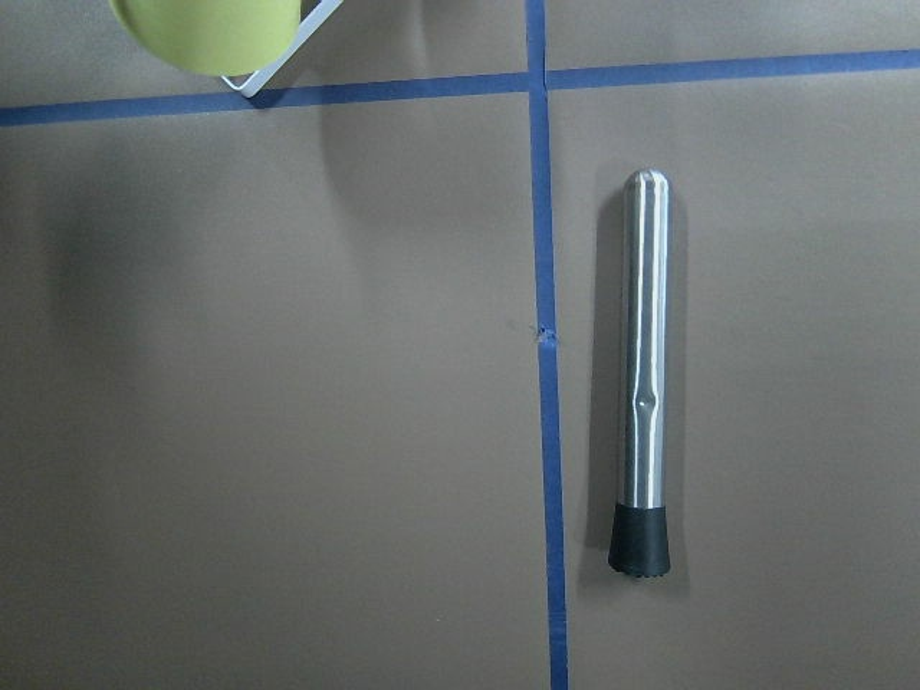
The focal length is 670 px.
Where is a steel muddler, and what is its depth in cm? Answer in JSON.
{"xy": [641, 373], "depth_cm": 34.1}
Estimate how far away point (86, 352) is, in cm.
37.2
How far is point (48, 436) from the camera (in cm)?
37.7
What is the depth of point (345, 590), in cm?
37.7
